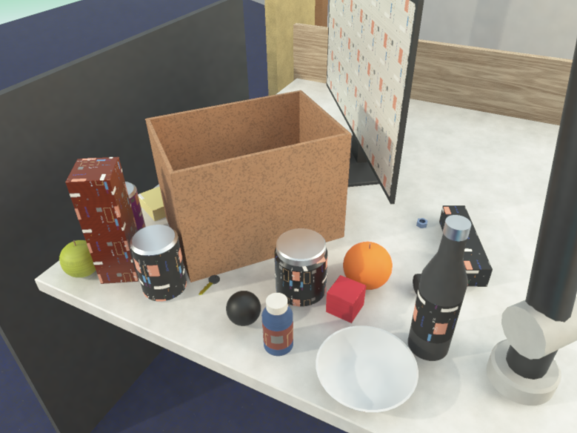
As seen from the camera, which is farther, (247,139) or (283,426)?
(283,426)

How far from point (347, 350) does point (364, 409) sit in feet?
0.363

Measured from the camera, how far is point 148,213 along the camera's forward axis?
99.4cm

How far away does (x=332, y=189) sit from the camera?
33.48 inches

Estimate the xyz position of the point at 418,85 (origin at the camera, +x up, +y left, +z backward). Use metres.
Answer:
(0.378, -0.375, -1.405)

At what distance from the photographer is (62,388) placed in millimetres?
1277

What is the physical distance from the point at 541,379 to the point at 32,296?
3.380 ft

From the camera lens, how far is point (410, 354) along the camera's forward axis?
67.5 cm

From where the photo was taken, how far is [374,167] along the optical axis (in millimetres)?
963

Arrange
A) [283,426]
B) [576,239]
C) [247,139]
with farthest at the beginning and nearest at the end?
[283,426], [247,139], [576,239]

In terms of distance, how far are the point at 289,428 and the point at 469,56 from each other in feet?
3.818

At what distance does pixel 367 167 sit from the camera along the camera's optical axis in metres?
1.112

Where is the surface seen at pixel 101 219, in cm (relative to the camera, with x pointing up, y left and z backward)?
(-0.4, 29.0, -75.7)

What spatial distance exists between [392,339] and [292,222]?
0.881 ft

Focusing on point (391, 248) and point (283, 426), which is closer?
point (391, 248)

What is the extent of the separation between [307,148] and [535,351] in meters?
0.427

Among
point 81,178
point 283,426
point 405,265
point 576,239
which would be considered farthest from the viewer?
point 283,426

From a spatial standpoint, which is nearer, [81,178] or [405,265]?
[81,178]

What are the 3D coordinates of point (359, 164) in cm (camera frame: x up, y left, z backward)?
(12.1, -16.5, -112.5)

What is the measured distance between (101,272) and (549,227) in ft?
2.211

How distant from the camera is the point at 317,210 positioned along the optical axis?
86.5 centimetres

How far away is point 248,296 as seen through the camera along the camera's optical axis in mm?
738

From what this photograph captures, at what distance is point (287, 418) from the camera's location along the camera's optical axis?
145.8 cm
